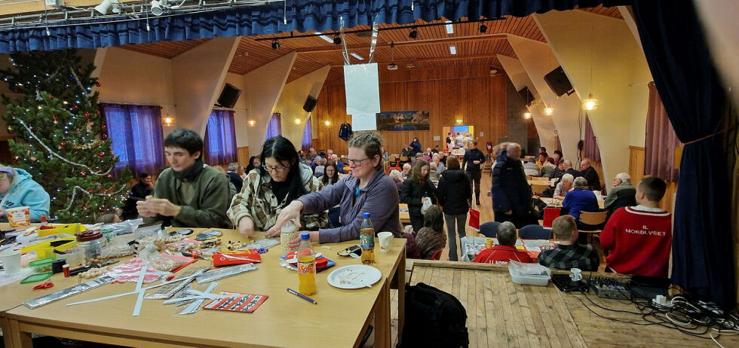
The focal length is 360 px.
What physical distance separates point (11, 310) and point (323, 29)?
2638mm

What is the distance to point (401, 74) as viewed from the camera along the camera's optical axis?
17.1 meters

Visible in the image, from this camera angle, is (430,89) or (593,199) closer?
(593,199)

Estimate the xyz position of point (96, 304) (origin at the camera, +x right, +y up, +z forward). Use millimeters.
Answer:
(-1043, -500, 1388)

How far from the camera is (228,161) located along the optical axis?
11.8m

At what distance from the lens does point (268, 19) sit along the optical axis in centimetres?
318

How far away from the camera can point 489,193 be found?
9414mm

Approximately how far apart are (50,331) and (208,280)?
1.77 feet

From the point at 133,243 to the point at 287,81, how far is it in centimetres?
1378

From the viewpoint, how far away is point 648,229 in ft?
9.51

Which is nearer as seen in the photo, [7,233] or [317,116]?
[7,233]

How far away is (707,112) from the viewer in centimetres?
229

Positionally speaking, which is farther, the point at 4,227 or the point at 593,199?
the point at 593,199

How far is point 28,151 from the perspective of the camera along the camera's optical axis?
4910 mm

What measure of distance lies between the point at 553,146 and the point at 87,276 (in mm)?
13881

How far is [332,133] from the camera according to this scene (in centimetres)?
1850

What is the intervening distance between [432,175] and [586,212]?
3.71 m

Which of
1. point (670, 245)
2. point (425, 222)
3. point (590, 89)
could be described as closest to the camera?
point (670, 245)

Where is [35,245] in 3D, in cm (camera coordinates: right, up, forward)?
(-185, -40, 200)

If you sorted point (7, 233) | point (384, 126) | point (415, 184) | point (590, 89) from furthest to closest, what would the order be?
point (384, 126) > point (590, 89) > point (415, 184) > point (7, 233)

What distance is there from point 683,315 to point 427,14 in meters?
2.80

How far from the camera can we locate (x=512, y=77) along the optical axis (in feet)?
43.4

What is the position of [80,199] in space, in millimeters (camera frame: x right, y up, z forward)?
(-4213, -368, 5285)
